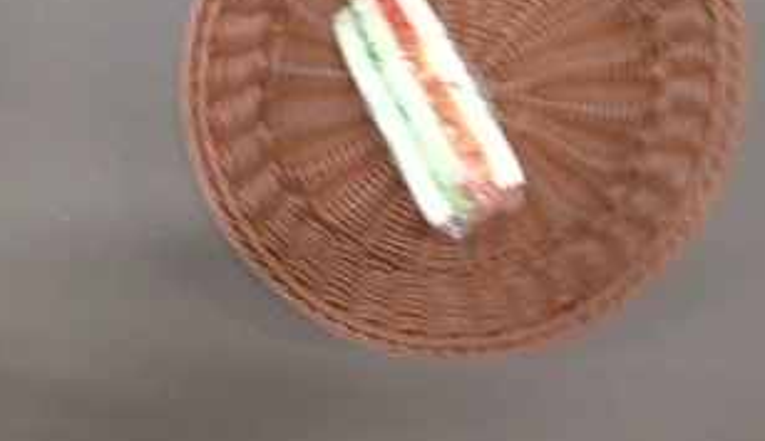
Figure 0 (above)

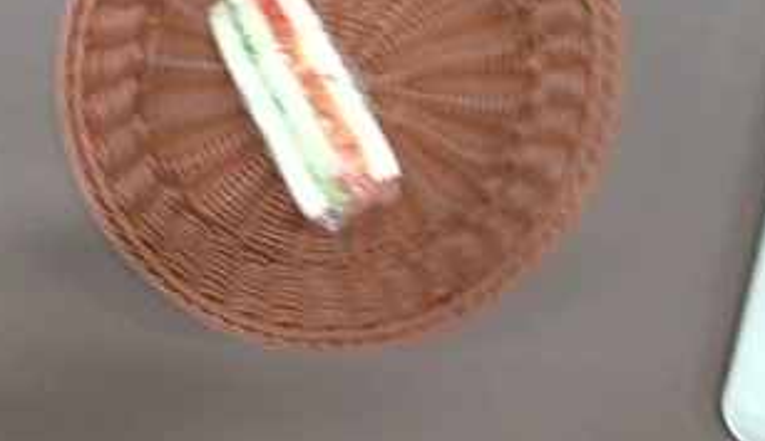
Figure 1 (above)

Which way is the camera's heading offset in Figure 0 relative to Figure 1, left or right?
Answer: Left.
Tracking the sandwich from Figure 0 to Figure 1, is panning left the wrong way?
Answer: No.
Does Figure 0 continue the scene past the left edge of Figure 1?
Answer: Yes.
